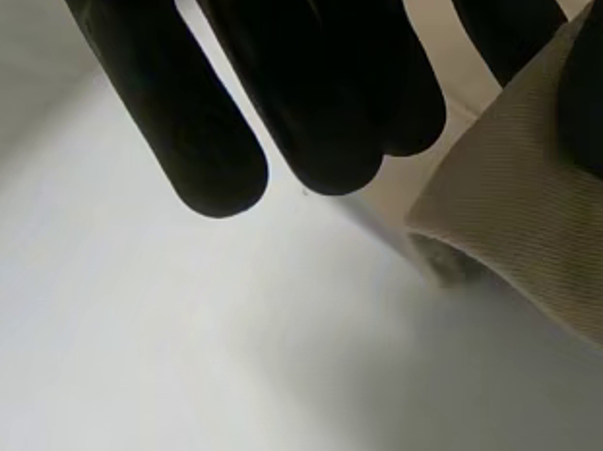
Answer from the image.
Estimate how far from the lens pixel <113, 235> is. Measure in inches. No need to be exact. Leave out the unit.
17
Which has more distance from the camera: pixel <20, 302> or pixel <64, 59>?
pixel <64, 59>
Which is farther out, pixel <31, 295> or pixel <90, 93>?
pixel <90, 93>
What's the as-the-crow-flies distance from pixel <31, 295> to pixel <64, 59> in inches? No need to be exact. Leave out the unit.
14
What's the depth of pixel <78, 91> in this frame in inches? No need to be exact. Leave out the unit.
29
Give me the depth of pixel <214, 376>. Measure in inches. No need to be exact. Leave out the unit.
12
